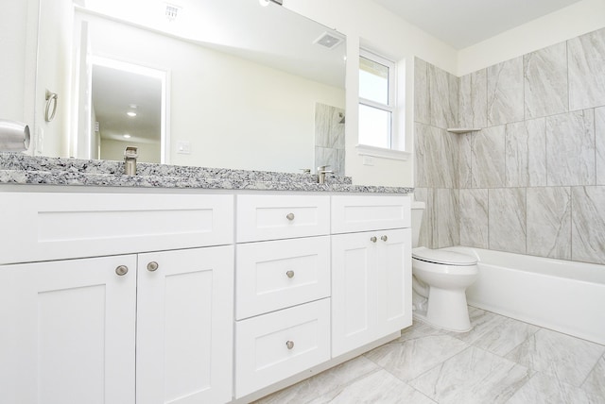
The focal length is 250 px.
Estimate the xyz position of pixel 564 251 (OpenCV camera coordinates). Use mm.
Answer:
(2129, 403, 2062)

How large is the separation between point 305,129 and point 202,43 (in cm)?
76

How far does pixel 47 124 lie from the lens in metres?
1.00

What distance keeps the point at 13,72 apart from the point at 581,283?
2891 mm

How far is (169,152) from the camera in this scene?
4.17ft

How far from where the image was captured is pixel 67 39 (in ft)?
3.61

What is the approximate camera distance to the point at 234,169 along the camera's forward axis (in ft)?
4.70

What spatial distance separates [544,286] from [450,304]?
636mm

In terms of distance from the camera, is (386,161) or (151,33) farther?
(386,161)

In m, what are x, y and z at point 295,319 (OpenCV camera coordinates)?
(-0.03, 0.48, 1.04)

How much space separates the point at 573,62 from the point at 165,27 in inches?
116

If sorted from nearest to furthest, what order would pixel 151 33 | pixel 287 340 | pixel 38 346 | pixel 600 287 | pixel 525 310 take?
pixel 38 346
pixel 287 340
pixel 151 33
pixel 600 287
pixel 525 310

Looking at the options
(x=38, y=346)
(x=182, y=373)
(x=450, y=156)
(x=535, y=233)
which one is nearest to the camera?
(x=38, y=346)

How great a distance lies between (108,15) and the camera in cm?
117

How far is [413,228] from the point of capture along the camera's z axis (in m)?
1.99

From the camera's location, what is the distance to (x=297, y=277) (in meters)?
1.06

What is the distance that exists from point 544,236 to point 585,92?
1174 mm

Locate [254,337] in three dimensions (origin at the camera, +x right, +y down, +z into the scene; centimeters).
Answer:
(-18, 50, 95)

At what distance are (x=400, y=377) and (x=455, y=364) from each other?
13.0 inches

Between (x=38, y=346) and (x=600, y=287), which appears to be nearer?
(x=38, y=346)

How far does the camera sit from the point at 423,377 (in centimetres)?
121

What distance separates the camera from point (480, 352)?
1.41 metres

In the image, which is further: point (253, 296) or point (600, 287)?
point (600, 287)
